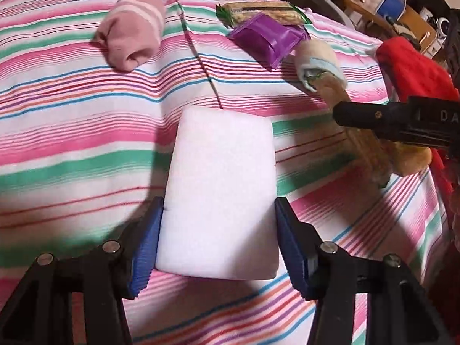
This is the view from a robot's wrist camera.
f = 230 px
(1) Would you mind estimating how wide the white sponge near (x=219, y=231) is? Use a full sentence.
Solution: A gripper closing on the white sponge near (x=219, y=231) needs an opening of about 5.3 centimetres.
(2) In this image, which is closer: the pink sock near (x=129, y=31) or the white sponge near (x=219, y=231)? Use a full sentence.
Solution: Of the pink sock near (x=129, y=31) and the white sponge near (x=219, y=231), the shallower in depth is the white sponge.
